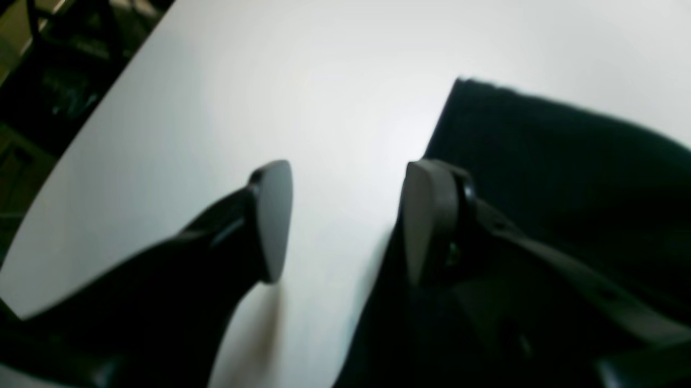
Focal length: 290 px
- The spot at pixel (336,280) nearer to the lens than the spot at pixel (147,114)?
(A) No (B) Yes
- B
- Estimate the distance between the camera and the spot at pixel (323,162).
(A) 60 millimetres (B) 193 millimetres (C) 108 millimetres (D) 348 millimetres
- B
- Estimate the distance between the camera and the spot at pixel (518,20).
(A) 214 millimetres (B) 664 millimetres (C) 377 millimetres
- A
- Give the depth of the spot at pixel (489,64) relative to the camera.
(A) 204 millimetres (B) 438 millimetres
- A
